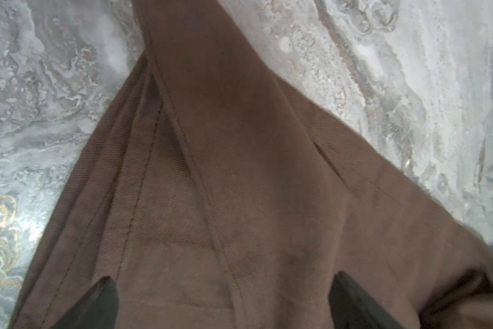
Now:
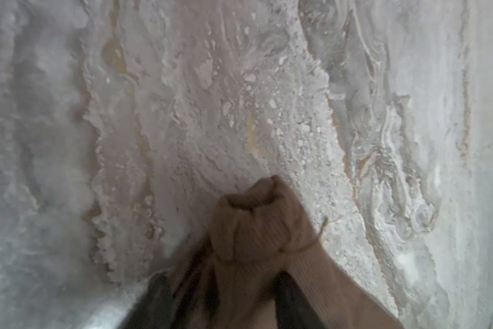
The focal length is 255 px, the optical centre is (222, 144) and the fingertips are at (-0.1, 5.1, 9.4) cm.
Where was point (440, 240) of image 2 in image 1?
[404, 43]
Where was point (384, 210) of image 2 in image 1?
out of view
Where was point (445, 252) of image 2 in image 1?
[412, 57]
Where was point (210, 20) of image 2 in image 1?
out of view
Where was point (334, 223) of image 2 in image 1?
out of view
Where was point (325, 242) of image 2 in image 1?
[276, 12]
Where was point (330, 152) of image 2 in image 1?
out of view
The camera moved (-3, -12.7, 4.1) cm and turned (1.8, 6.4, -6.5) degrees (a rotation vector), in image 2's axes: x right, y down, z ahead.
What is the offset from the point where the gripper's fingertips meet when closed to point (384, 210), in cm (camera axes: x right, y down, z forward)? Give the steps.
In image 1: out of view, so can't triangulate
Depth by eye: about 16.3 cm
Right of the camera: about 10.4 cm
Down from the camera: about 4.0 cm
Offset = (right, down, depth) - fingertips = (10.4, 4.0, 16.3) - (-0.1, 5.1, 9.4) = (10.5, -1.1, 6.9) cm
Is that point where the fingertips would close? no
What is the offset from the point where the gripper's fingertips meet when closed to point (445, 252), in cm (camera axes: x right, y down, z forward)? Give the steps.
In image 1: (412, 57)
Lens distortion: small, but non-square pixels can throw off triangulation
Depth by eye: about 20.2 cm
Right of the camera: about 17.8 cm
Down from the camera: about 8.0 cm
Offset = (right, down, depth) - fingertips = (17.8, 8.0, 20.2) - (-0.1, 5.1, 9.4) = (17.9, 2.9, 10.8) cm
Is that point where the fingertips would close? no
